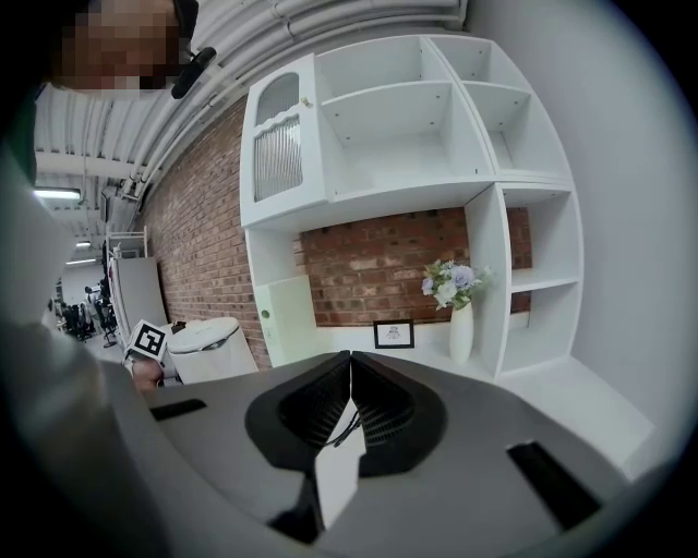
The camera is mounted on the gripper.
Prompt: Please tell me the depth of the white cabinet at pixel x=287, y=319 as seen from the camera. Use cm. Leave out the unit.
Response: 51.8

